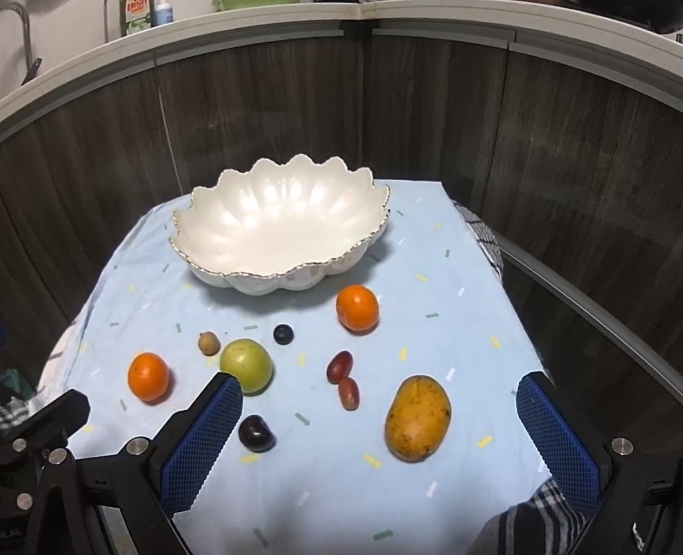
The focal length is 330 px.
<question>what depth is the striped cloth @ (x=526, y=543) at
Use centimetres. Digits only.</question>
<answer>13.7</answer>
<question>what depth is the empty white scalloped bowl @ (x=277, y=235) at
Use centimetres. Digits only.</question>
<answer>46.1</answer>
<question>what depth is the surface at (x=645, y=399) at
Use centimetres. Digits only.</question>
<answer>32.7</answer>
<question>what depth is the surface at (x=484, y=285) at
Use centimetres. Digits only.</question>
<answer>36.2</answer>
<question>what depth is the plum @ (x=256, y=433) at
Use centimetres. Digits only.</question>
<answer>23.5</answer>
